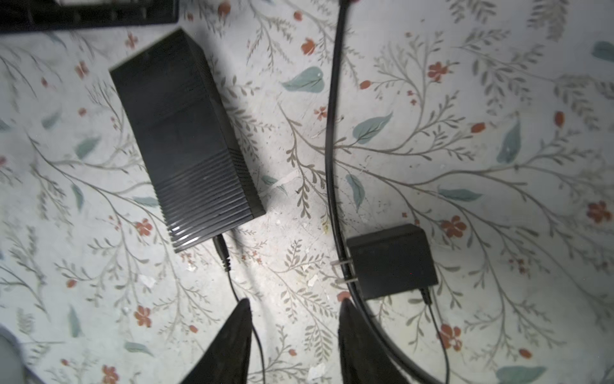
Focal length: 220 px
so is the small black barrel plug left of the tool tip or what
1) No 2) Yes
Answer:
2
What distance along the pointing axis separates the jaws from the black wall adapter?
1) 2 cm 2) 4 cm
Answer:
2
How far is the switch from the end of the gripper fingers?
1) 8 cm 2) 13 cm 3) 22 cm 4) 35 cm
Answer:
2
